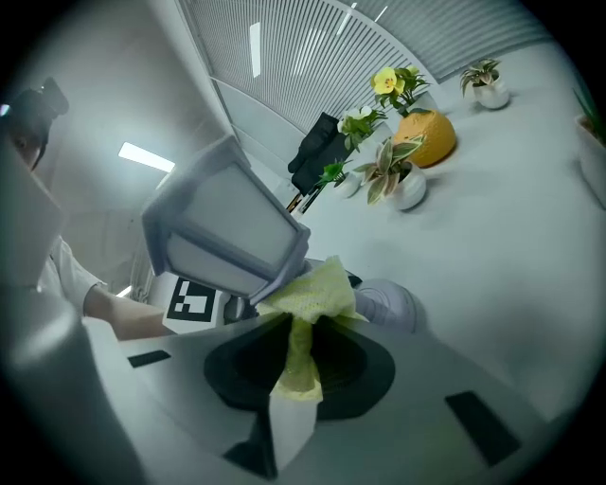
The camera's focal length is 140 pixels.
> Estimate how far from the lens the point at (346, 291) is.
Approximately 96 millimetres.
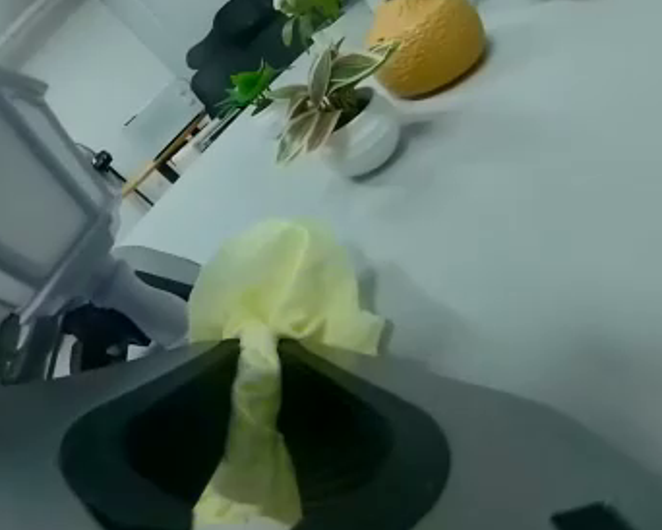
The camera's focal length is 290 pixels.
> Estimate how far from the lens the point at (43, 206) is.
Approximately 53 millimetres.
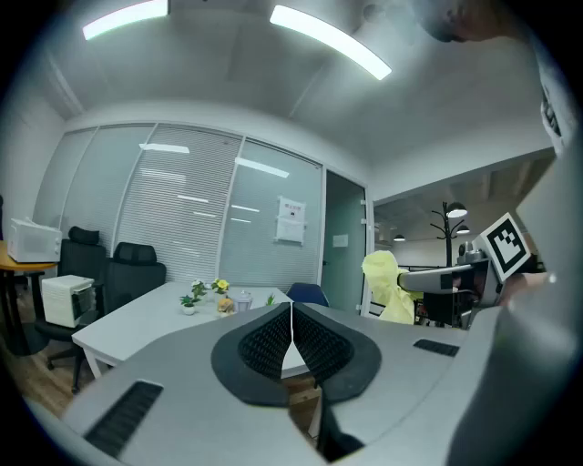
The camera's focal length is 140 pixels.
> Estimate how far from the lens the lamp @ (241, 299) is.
Approximately 466 millimetres.
